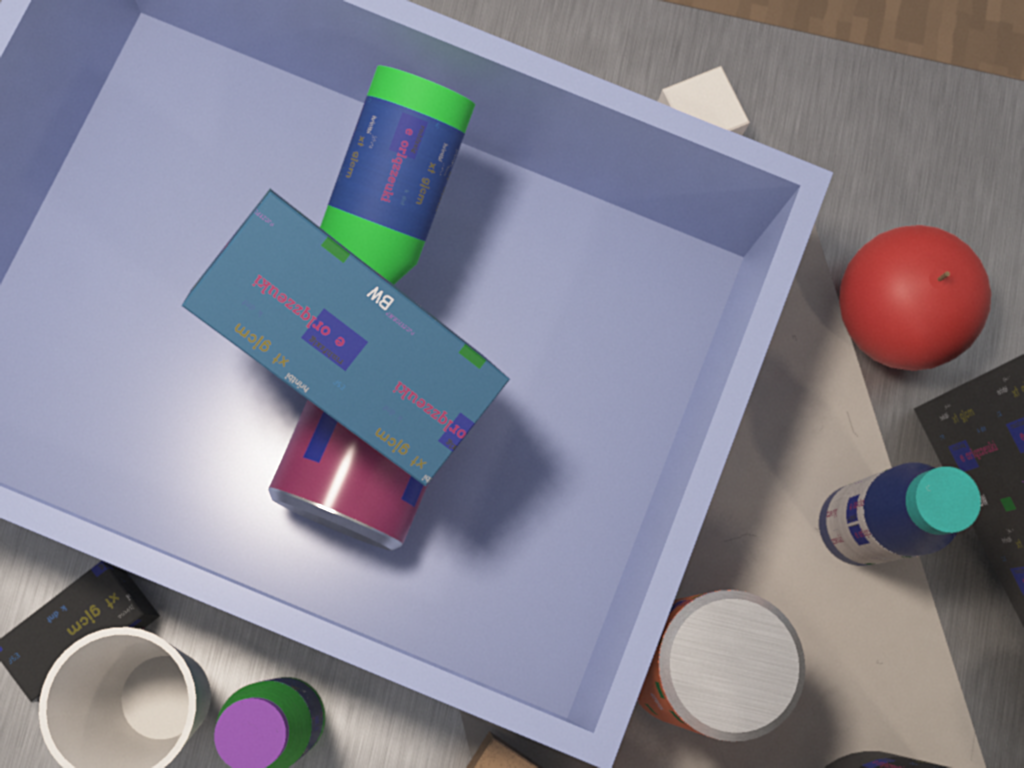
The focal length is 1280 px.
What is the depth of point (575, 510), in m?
0.695
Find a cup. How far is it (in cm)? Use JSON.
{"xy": [122, 701], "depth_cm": 66.0}
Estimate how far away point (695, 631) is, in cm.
56.7
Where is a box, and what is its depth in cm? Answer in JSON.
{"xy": [71, 622], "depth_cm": 63.1}
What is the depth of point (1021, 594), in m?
0.684
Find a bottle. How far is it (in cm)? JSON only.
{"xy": [396, 170], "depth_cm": 59.8}
